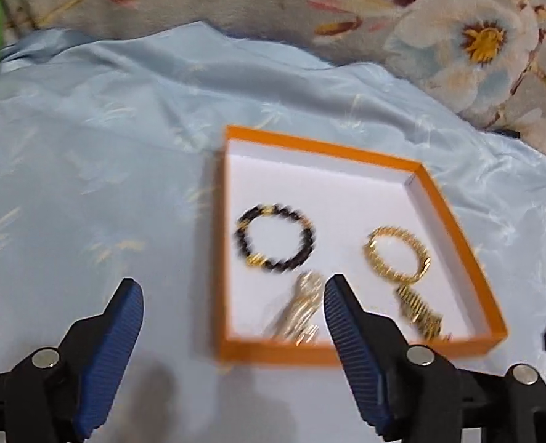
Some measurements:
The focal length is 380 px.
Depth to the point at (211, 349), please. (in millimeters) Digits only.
202
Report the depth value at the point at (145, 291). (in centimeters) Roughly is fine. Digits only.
22
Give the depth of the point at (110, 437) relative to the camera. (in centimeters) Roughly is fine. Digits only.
15
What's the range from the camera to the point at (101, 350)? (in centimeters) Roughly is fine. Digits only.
8
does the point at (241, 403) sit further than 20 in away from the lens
no
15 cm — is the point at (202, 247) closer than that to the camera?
no
